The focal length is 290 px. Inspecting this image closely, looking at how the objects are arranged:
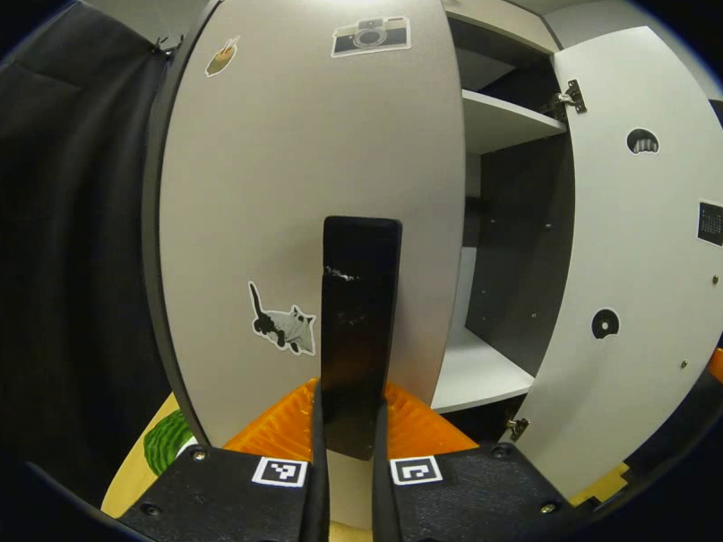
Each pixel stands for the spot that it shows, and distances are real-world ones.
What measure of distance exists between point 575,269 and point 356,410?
37.3 centimetres

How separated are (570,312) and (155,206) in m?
0.52

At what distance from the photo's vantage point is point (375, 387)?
11.1 cm

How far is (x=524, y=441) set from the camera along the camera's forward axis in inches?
14.20

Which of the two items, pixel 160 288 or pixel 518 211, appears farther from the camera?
pixel 518 211

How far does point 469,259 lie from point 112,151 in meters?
1.03

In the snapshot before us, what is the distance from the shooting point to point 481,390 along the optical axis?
38.3 centimetres

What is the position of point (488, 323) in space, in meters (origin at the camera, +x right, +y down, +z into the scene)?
(0.264, 0.126, 0.544)

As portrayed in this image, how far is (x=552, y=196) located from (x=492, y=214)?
173mm

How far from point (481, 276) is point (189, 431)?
2.323 feet

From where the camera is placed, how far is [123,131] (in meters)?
0.54

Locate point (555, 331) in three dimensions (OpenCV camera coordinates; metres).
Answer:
(0.296, 0.109, 0.357)

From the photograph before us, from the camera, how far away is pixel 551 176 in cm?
35.2

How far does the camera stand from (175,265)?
0.689 feet

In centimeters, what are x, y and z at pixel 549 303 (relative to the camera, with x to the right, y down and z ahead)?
(29.3, 6.0, 37.5)

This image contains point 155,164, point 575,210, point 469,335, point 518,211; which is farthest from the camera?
point 469,335

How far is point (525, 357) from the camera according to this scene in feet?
1.38

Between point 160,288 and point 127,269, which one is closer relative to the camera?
point 160,288

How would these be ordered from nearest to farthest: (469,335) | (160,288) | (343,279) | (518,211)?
(343,279), (160,288), (518,211), (469,335)

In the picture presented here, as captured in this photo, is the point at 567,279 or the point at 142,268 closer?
the point at 567,279

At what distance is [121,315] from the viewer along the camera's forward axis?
63.7 cm

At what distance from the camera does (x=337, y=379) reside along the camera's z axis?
0.378 ft

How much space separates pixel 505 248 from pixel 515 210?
0.08m
